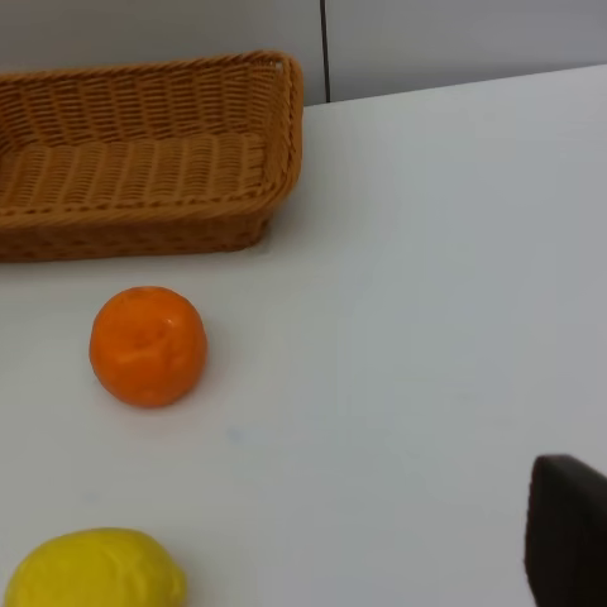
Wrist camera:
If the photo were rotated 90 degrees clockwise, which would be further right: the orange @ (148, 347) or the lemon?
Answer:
The orange.
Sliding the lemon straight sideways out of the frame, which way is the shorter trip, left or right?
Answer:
Left.
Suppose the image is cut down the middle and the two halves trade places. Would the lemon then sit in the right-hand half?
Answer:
Yes.
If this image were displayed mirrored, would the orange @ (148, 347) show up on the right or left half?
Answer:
Right.
